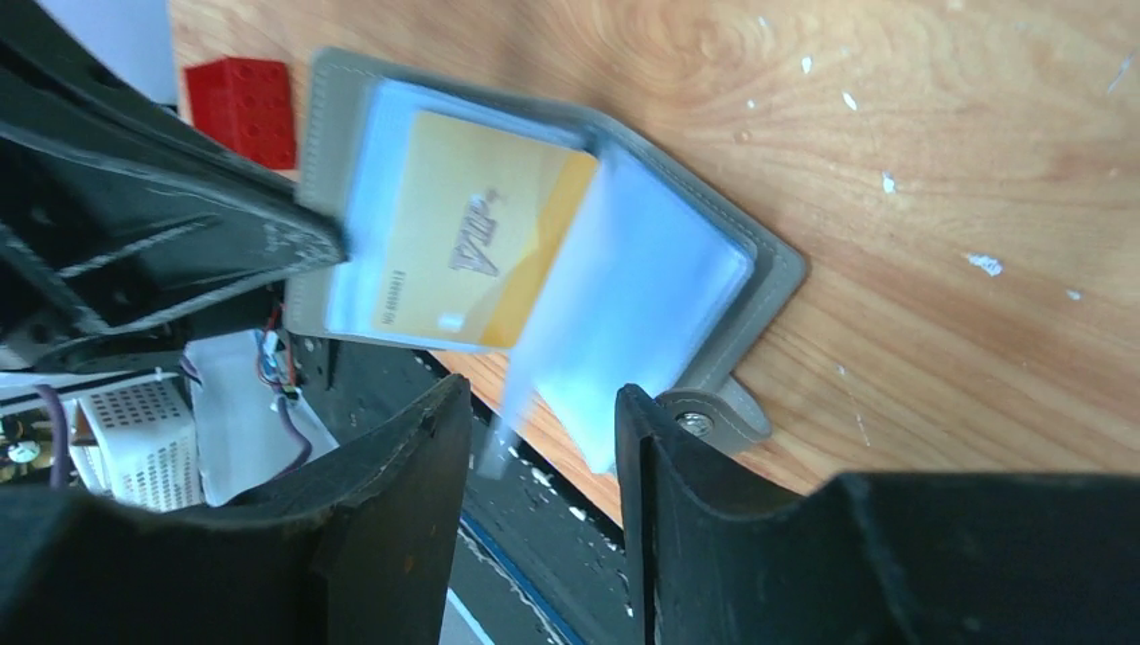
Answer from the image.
Looking at this photo, what's the depth of the red block at pixel x=235, y=86? Report lengths in cm. Reply in plain English.
Somewhere near 32.7 cm.
Can the hand, opened 2 cm, get around the gold credit card at pixel x=492, y=187?
Nope.
